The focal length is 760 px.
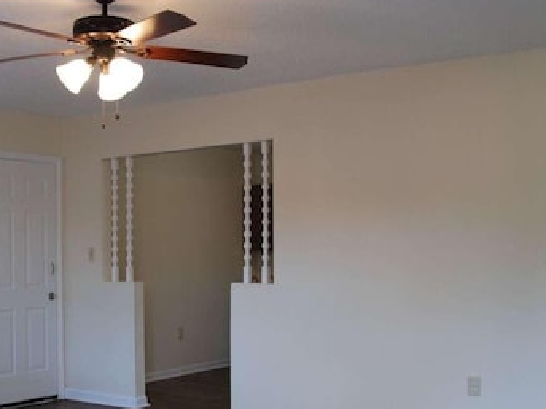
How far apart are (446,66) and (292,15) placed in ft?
4.74

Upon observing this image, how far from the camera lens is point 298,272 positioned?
5305 millimetres

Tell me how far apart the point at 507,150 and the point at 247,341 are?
2.17 meters

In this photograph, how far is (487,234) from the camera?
4.72 meters

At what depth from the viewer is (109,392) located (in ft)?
19.9

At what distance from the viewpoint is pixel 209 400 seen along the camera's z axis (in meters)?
6.22

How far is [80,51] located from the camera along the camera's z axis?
3389 millimetres

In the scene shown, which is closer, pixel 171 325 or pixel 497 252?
pixel 497 252

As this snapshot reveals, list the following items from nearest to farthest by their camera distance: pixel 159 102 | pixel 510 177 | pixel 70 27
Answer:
1. pixel 70 27
2. pixel 510 177
3. pixel 159 102

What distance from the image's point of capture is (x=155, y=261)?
283 inches

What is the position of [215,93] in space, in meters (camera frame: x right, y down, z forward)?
(-0.43, -0.82, 5.60)

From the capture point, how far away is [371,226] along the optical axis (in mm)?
5070

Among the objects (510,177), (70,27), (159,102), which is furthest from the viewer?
(159,102)

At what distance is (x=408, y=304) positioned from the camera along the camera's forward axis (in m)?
4.92

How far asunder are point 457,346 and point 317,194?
4.41ft

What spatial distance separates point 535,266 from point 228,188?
4129 millimetres

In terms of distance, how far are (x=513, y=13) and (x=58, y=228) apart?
4.04m

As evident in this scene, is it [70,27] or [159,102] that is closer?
[70,27]

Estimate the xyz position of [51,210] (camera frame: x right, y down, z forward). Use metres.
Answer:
(-1.90, 0.05, 6.32)

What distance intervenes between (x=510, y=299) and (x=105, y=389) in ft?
10.8

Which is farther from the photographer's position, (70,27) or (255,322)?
(255,322)

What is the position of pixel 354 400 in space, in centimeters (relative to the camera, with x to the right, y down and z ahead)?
(53, 130, 504)

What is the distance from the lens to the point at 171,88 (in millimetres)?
5372
